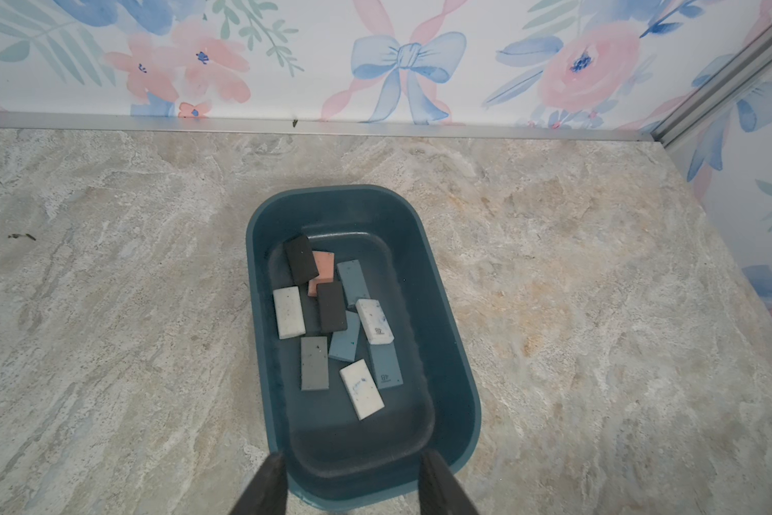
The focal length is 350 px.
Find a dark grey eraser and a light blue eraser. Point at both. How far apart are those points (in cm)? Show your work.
Dark grey eraser: at (299, 246), depth ≈ 35.2 cm
Light blue eraser: at (347, 337), depth ≈ 32.7 cm
Offset across the image ≈ 9.7 cm
Depth offset = 35.2 - 32.7 = 2.5 cm
Distance = sqrt(offset across the image^2 + depth offset^2) = sqrt(9.7^2 + 2.5^2) = 10.0 cm
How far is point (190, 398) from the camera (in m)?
0.294
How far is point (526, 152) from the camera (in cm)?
50.4
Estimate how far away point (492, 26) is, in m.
0.410
